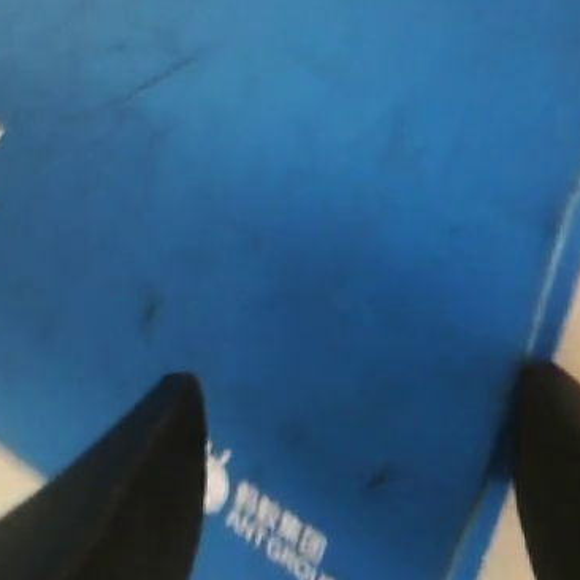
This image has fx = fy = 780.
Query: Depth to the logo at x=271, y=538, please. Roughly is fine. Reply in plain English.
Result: The camera's distance to the logo at x=271, y=538 comes out to 13 centimeters.
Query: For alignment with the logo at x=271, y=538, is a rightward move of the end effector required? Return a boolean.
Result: False
